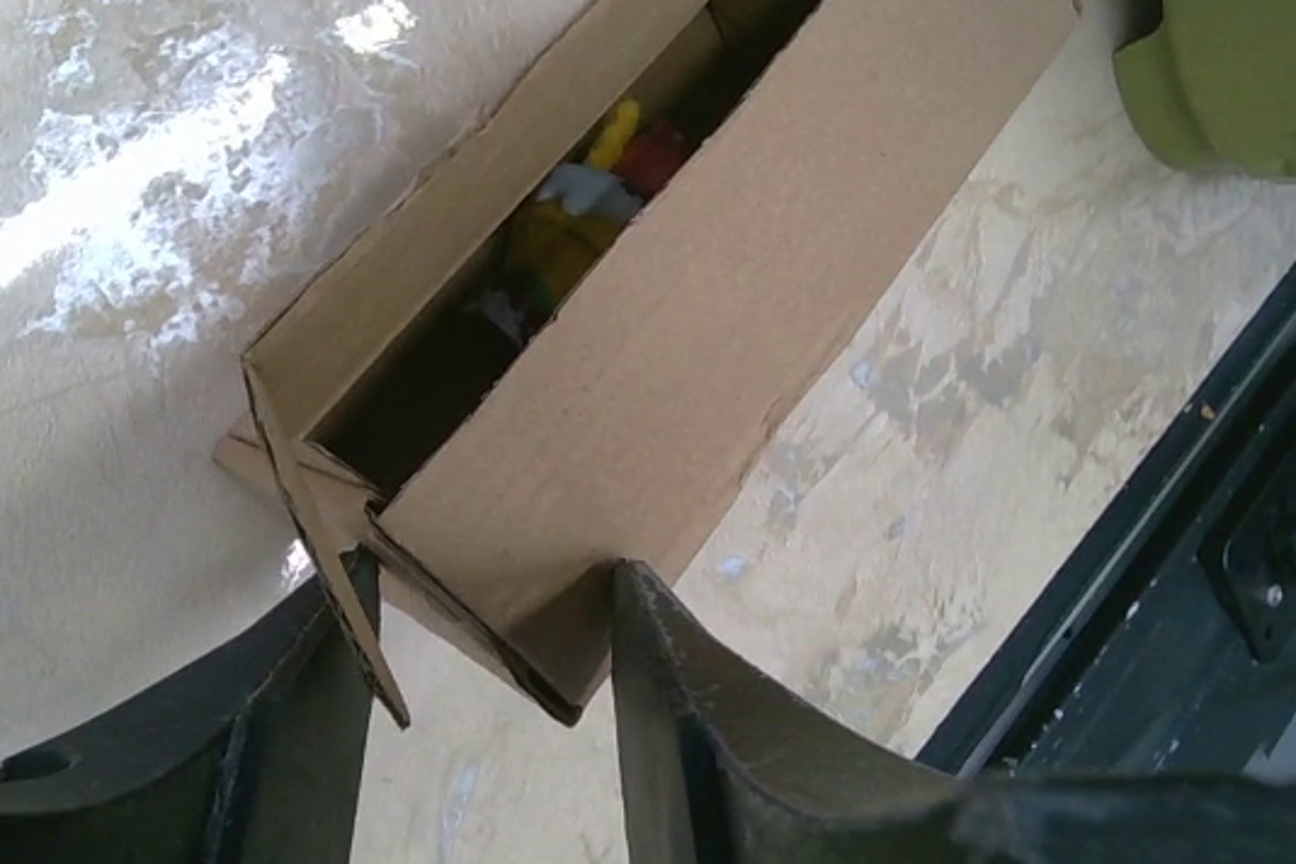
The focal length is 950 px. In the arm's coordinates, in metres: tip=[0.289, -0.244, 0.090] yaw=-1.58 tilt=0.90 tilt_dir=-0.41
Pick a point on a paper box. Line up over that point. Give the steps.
Paper box: pixel (724, 294)
Where the gripper would land: (492, 576)
Offset right in the picture ≈ 0.037 m
Offset up in the picture ≈ 0.044 m
Picture right, in the arm's axes = (cos(yaw), sin(yaw)) = (cos(-1.58), sin(-1.58)) = (-0.009, -1.000)
Picture up, in the arm's axes = (-sin(yaw), cos(yaw)) = (1.000, -0.009)
Move = offset right * picture right + offset up * picture up = 0.037 * (-0.009, -1.000) + 0.044 * (1.000, -0.009) = (0.044, -0.037) m
New position = tip + move = (0.289, -0.244) + (0.044, -0.037) = (0.333, -0.281) m
Distance to move = sqrt(0.044^2 + (-0.037)^2) = 0.057 m
Lined up already (within 0.02 m)? 0.057 >= 0.02, so no
